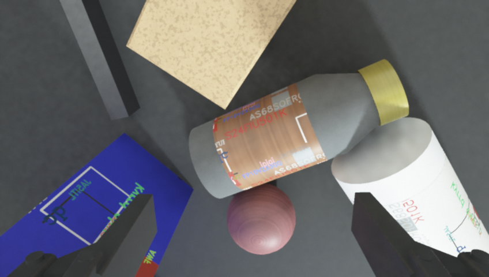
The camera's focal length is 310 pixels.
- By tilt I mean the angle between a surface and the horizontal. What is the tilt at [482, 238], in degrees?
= 53
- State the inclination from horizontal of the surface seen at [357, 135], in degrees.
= 37
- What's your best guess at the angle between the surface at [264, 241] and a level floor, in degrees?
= 9
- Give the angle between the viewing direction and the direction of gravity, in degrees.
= 25
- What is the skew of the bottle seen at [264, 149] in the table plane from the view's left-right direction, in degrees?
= 26
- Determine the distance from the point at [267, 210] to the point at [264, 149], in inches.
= 1.7
